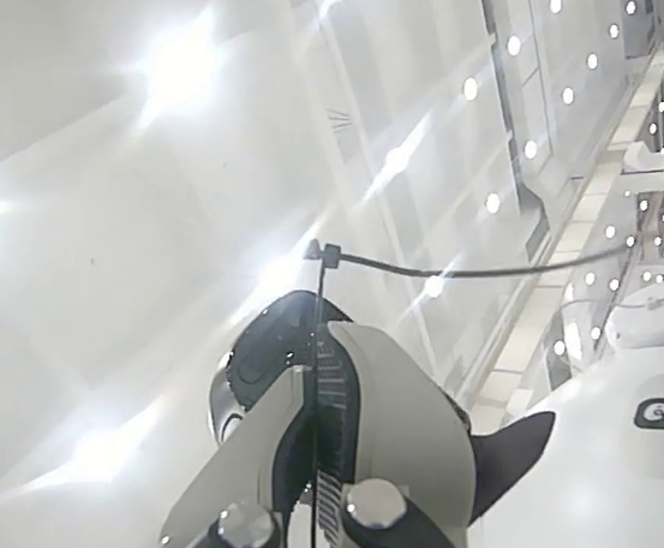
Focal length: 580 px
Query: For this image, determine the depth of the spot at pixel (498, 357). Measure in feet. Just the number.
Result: 21.7
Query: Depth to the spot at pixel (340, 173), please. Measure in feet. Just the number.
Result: 17.7
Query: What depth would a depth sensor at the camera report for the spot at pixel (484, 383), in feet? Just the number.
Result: 21.2
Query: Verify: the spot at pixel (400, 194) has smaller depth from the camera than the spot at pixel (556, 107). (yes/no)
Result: yes
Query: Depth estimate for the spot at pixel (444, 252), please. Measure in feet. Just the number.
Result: 21.7
